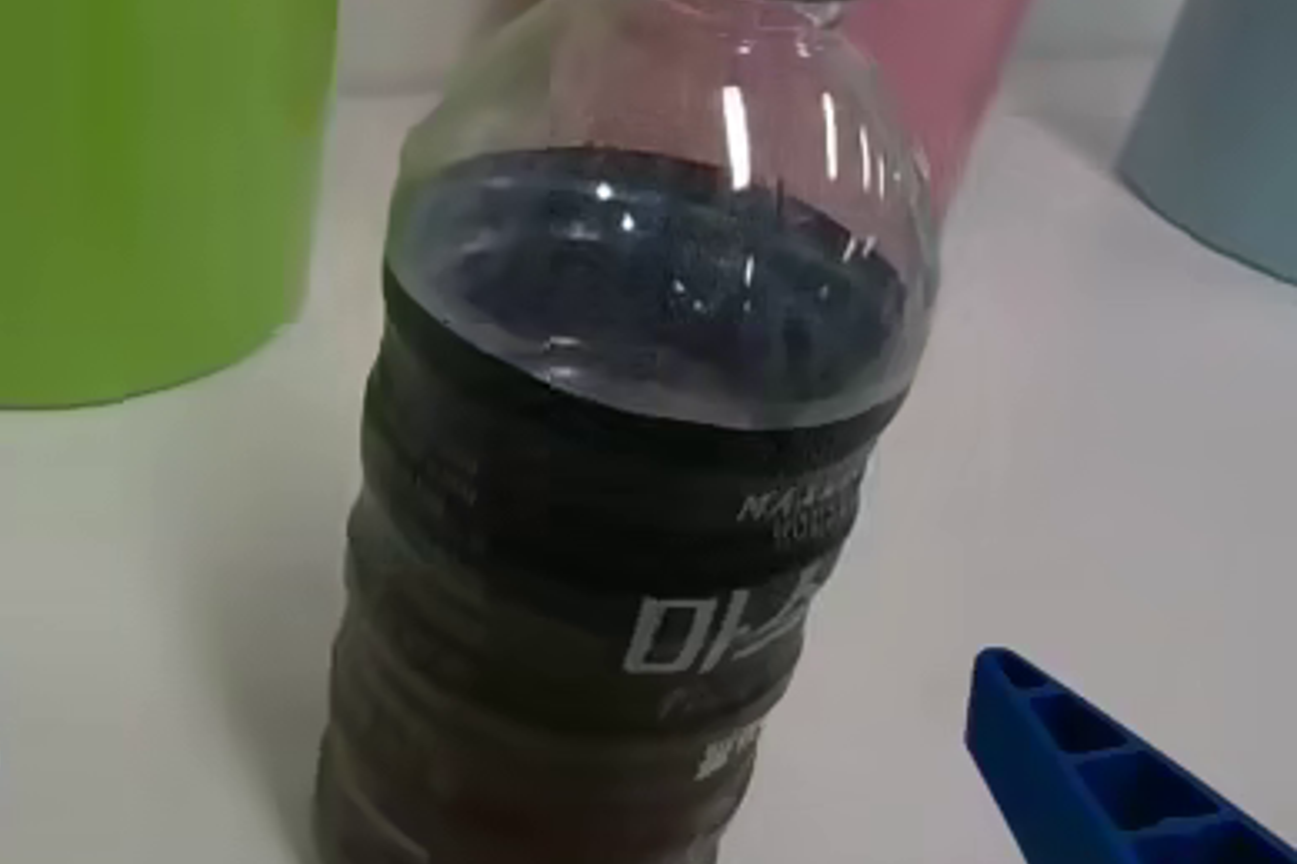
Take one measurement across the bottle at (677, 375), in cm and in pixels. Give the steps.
Physical size ≈ 6.1 cm
Edges: (385, 336), (898, 405)
Size in pixels = √((898 - 385)² + (405 - 336)²) = 518 px
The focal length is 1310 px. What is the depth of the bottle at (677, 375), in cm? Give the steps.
Distance from the camera = focal length · physical size / size in pixels = 1310 · 6.1 / 518 = 15.4 cm
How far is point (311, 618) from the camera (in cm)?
27.2
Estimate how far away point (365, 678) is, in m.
0.186
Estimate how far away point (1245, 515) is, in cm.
34.9
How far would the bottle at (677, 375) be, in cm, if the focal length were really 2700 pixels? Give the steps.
Distance from the camera = focal length · physical size / size in pixels = 2700 · 6.1 / 518 = 31.8 cm
